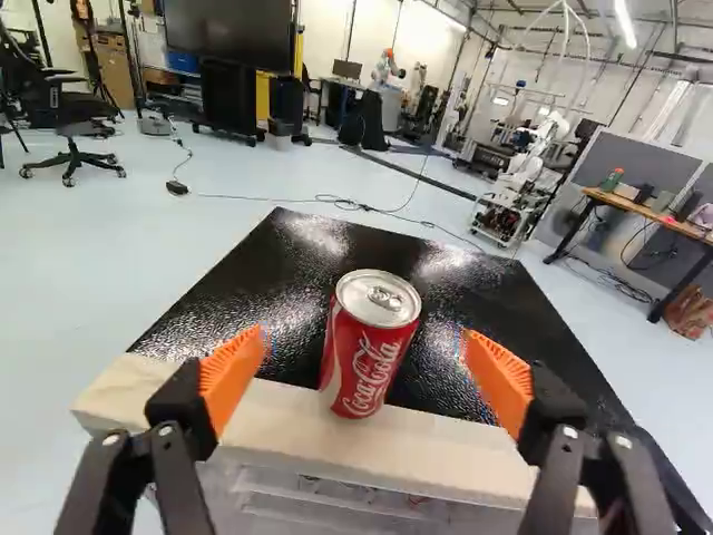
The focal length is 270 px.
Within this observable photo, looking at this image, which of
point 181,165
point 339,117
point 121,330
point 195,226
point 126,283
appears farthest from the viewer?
point 339,117

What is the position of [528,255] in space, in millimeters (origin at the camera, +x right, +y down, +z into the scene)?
(1640, -248, 2735)

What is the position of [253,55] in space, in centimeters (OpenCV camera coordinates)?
(-127.6, -248.9, 290.5)

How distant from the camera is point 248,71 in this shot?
10.636ft

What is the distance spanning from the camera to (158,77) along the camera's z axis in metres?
4.04

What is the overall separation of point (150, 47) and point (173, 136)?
1.63 meters

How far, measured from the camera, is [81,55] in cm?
341.7

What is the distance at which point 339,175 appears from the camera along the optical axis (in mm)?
3506

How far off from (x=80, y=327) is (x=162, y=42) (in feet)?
15.64

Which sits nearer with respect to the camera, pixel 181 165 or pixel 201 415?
pixel 201 415

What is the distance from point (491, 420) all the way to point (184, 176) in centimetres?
307.6

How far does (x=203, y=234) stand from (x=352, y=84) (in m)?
5.13

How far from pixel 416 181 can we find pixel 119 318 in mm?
3896

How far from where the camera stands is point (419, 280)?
38.8cm

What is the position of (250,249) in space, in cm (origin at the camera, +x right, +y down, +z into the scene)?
(-16.2, -4.2, 36.5)

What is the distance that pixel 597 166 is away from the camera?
2576mm

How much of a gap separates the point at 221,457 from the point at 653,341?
2.82m

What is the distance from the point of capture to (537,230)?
3217mm

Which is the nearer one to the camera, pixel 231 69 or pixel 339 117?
pixel 231 69

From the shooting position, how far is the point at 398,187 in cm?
367.5

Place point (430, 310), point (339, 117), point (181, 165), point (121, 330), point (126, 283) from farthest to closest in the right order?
1. point (339, 117)
2. point (181, 165)
3. point (126, 283)
4. point (121, 330)
5. point (430, 310)

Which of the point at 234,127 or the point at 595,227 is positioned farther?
the point at 234,127

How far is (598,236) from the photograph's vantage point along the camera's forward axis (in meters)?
2.82
